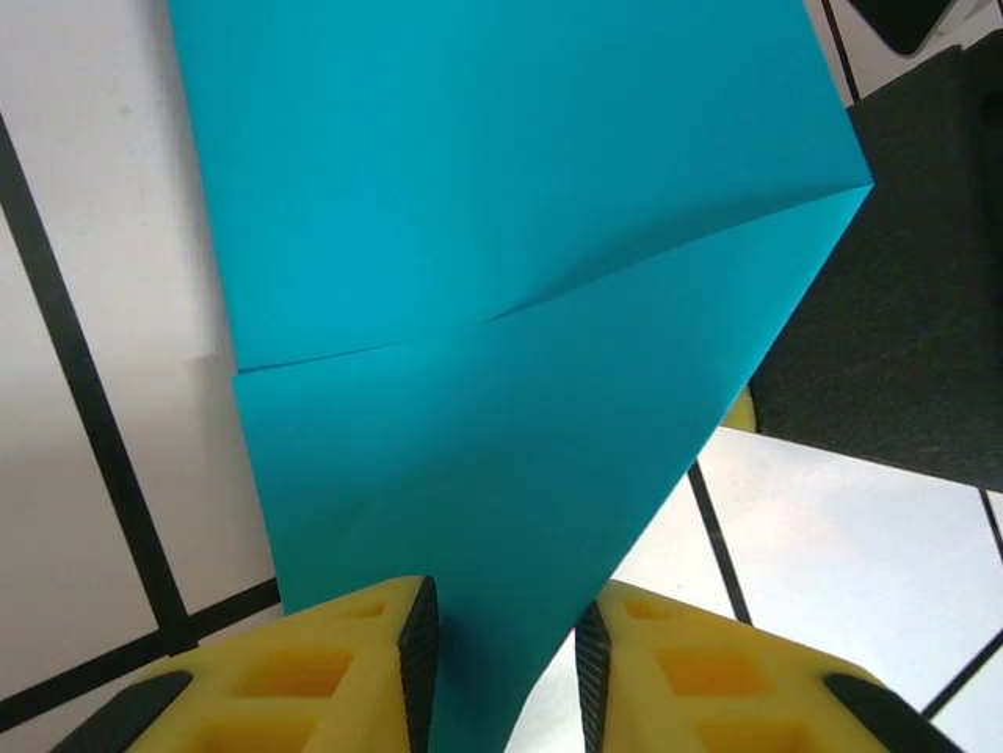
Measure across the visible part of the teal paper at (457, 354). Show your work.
True size: about 8.3 cm
Endpoints: (236, 392), (800, 296)
Size in pixels = sqrt((800 - 236)^2 + (392 - 296)^2) = 572 px
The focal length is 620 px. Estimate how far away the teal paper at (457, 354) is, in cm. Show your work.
Distance from the camera = focal length * true size / size in pixels = 620 * 8.3 / 572 = 9.0 cm
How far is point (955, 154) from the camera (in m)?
0.08
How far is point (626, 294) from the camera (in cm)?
8.6
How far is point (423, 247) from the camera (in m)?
0.10
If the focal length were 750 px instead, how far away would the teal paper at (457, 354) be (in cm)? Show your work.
Distance from the camera = focal length * true size / size in pixels = 750 * 8.3 / 572 = 10.9 cm
